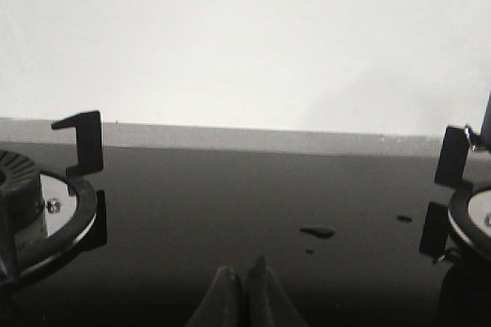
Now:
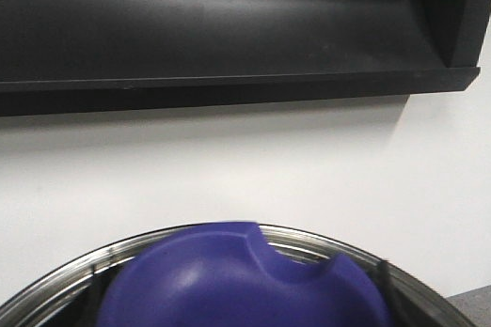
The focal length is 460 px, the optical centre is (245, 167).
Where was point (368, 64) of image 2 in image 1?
out of view
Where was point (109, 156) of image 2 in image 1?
out of view
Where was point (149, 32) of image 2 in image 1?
out of view
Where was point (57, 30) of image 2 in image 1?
out of view
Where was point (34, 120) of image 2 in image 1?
out of view
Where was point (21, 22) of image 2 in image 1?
out of view
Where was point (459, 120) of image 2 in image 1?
out of view
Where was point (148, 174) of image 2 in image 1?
out of view
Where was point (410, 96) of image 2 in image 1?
out of view
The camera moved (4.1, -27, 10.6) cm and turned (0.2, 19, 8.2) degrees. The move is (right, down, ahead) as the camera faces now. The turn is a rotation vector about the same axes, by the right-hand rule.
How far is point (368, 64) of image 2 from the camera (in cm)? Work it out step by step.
Same point in image 1: out of view, so can't triangulate
Estimated depth ≈ 39.5 cm
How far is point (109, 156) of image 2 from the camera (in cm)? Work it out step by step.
Same point in image 1: out of view, so can't triangulate
Estimated depth ≈ 38.6 cm
